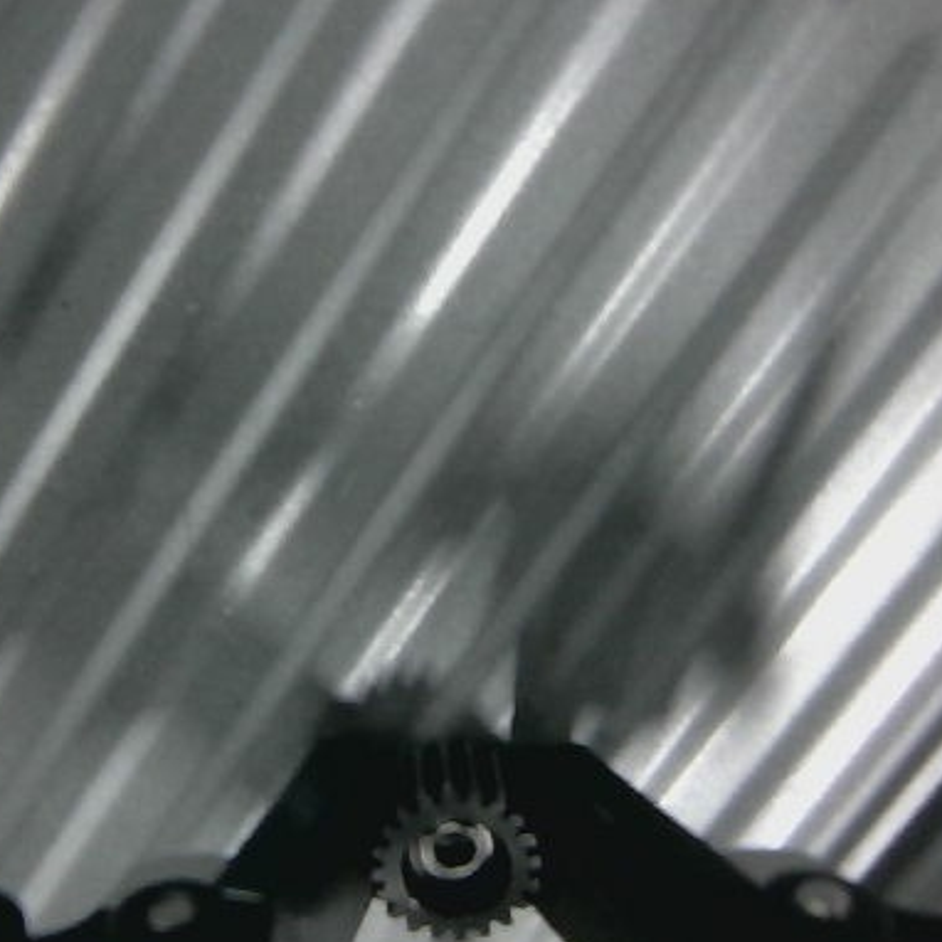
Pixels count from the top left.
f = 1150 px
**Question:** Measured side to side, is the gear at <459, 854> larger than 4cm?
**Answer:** no

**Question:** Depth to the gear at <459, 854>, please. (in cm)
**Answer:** around 14.1cm

